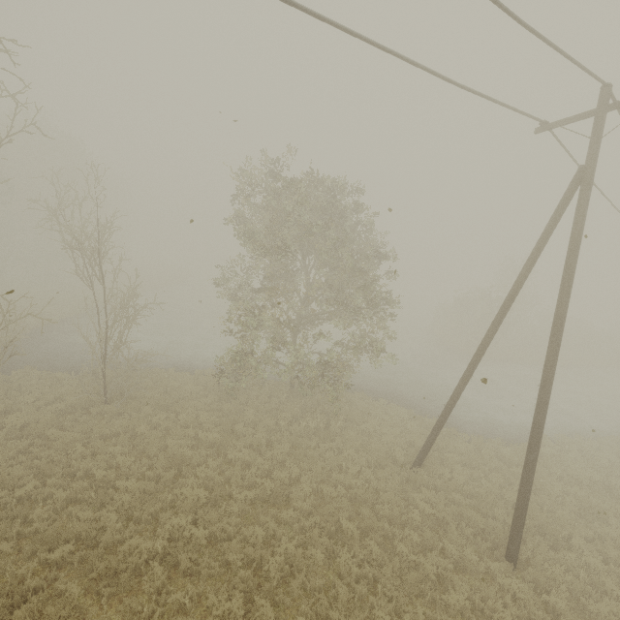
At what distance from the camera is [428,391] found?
20.3 meters

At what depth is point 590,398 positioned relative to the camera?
77.4 feet

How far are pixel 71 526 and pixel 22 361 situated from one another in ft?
42.7

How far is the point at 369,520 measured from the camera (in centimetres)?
880

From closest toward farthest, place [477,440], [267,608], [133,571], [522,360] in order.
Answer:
1. [267,608]
2. [133,571]
3. [477,440]
4. [522,360]

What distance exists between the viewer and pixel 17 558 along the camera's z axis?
7.14 m

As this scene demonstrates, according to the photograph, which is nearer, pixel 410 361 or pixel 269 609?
pixel 269 609

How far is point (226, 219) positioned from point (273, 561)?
13.1m

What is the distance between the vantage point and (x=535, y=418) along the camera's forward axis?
8156mm

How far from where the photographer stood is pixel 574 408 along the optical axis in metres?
21.2

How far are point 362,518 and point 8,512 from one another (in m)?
9.56

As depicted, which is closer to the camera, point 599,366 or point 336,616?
point 336,616

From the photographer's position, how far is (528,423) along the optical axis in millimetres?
17734

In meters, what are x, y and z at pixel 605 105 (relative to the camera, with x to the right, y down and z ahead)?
(6.81, -4.71, 7.13)

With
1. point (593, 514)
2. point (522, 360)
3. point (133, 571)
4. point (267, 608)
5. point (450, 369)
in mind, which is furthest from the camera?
point (522, 360)

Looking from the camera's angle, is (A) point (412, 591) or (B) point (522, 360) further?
(B) point (522, 360)

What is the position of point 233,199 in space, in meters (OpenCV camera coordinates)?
(-3.61, -5.27, 14.72)

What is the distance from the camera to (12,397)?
13.0 meters

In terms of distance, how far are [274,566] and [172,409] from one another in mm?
8207

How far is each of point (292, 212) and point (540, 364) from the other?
30621 millimetres
